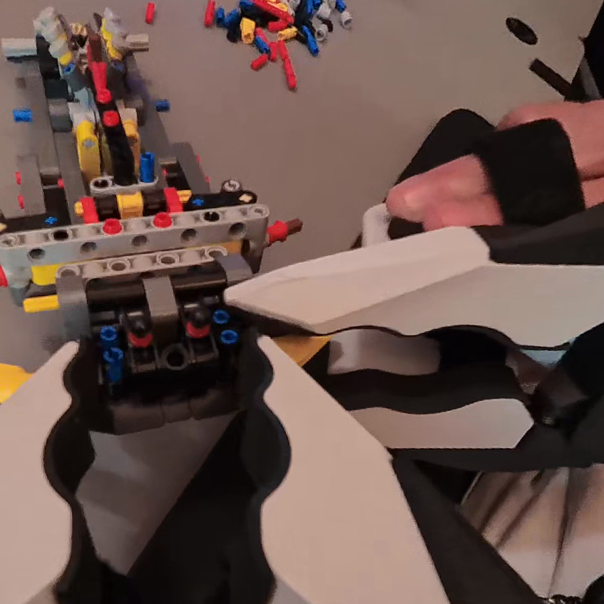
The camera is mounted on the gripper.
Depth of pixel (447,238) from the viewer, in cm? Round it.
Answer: 15 centimetres.
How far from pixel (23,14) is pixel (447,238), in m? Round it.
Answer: 0.28 metres.
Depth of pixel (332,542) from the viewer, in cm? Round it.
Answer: 8 centimetres.
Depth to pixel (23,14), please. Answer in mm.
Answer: 296 millimetres.
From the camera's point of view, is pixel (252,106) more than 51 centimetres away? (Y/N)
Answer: N.
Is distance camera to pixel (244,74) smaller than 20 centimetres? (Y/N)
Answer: N.
